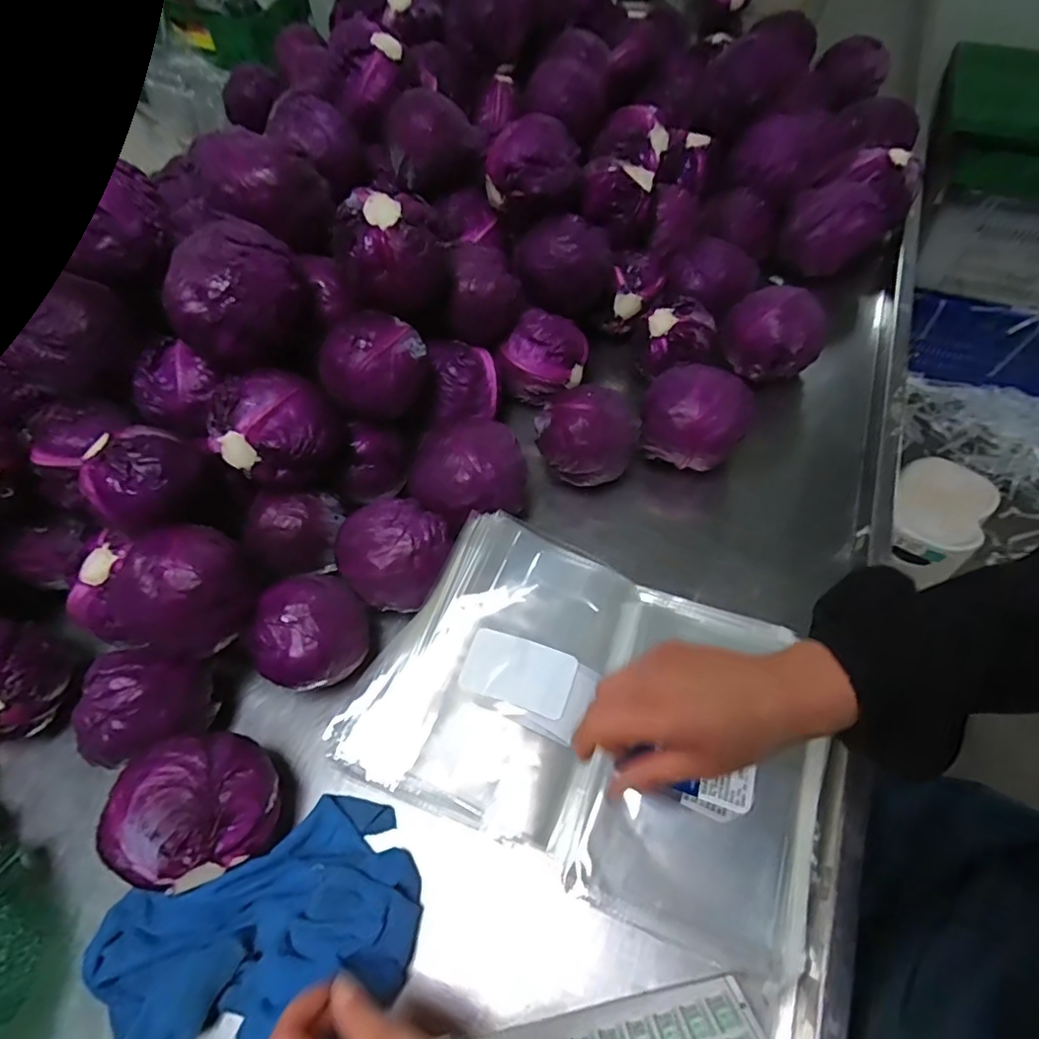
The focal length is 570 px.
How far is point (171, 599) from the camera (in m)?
0.432
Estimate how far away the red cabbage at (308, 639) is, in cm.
53.4
